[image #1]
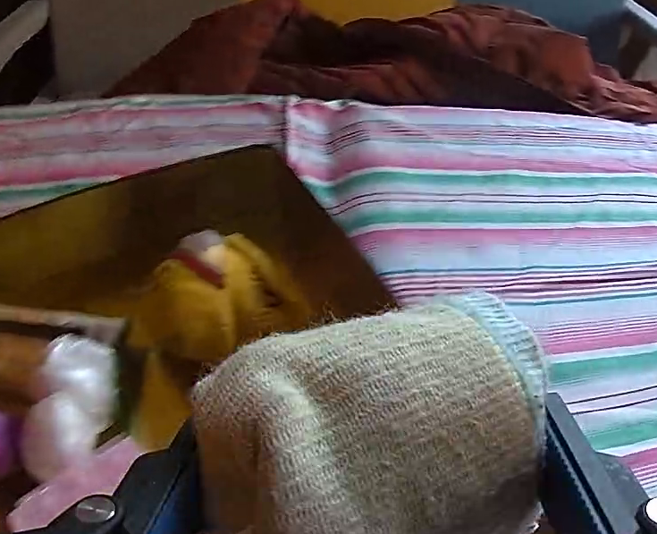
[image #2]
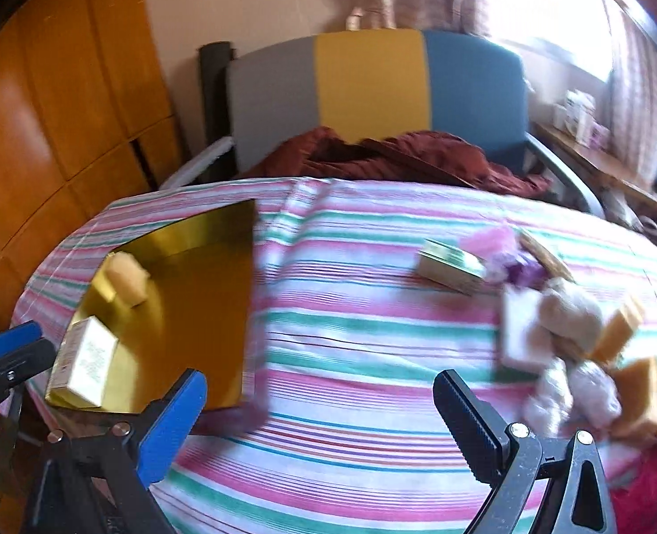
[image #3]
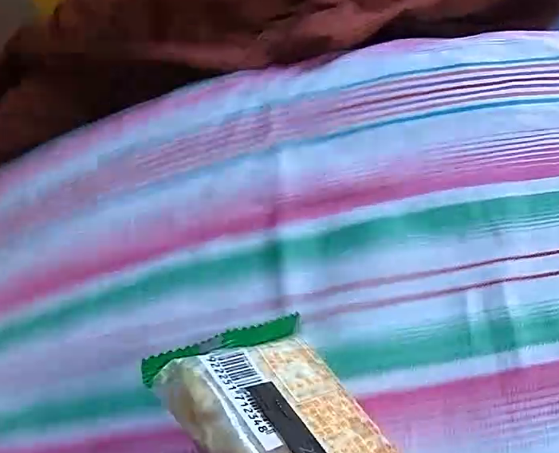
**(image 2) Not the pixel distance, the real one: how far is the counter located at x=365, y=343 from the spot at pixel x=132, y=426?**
approx. 20.2 cm

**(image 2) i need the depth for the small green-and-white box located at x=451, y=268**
approx. 25.8 cm

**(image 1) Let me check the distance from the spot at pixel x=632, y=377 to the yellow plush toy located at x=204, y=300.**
approx. 23.5 cm

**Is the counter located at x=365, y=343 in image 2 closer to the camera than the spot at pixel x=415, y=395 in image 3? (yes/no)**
no

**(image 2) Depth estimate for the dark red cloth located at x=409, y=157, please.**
approx. 50.6 cm

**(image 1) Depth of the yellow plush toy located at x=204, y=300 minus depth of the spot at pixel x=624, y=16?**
approx. -65.4 cm

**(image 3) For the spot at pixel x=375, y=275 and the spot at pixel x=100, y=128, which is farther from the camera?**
the spot at pixel x=100, y=128

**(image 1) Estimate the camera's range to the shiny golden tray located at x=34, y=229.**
approx. 30.0 cm

